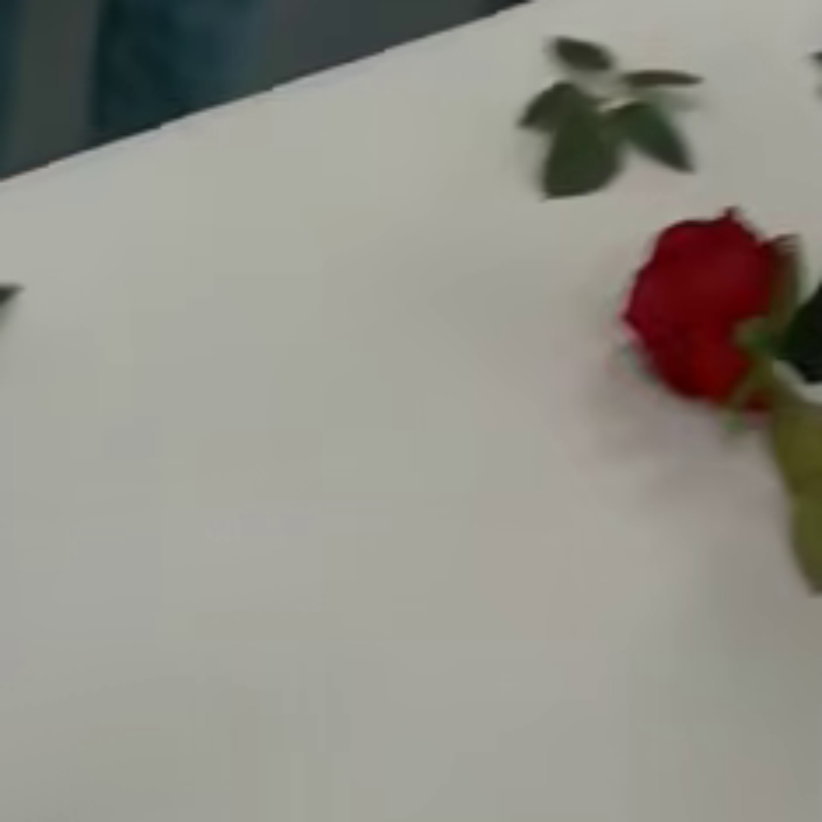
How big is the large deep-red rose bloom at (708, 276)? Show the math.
Actual span ≈ 7.7 cm
Endpoints: (671, 388), (729, 215)
Span in pixels = √((729 − 671)² + (388 − 215)²) = 182 px
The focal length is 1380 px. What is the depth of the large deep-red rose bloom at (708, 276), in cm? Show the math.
Depth = focal length × actual span / span in pixels = 1380 × 7.7 / 182 = 58.4 cm
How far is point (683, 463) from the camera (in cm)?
57.5
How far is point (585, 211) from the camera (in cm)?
68.7
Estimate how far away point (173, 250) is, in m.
0.587
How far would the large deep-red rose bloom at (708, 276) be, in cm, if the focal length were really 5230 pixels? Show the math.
Depth = focal length × actual span / span in pixels = 5230 × 7.7 / 182 = 221.3 cm
